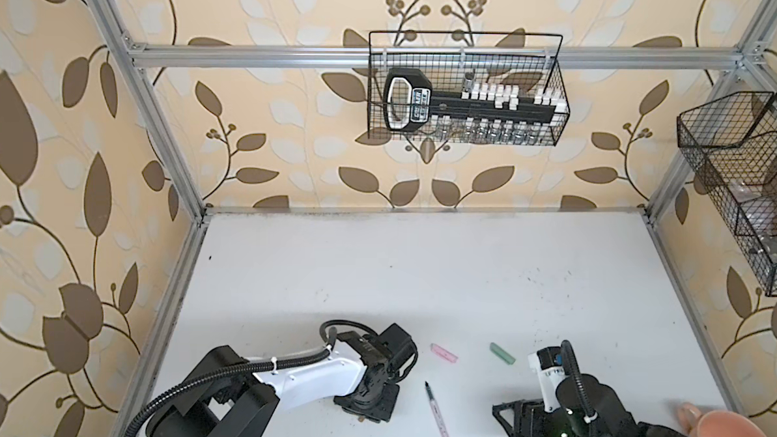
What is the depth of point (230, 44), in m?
0.936
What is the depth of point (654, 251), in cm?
114.6
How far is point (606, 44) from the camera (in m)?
0.921
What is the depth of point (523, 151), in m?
1.131
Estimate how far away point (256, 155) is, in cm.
113.0
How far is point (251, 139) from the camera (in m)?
1.103
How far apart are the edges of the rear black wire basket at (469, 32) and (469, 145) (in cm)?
22.8
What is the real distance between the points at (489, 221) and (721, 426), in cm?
63.2
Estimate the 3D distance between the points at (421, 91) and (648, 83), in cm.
50.4
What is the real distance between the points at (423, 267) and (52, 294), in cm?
70.2
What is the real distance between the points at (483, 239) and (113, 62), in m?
0.875
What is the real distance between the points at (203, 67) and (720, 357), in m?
1.231
